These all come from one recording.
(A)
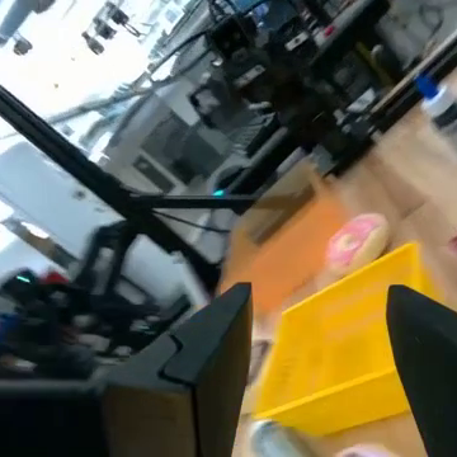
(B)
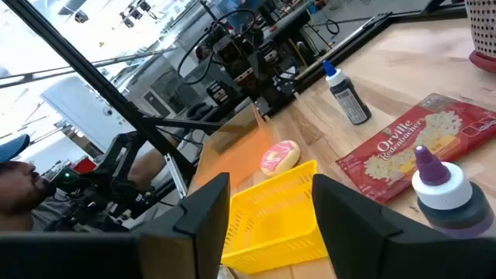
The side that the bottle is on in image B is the right.
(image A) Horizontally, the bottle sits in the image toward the right.
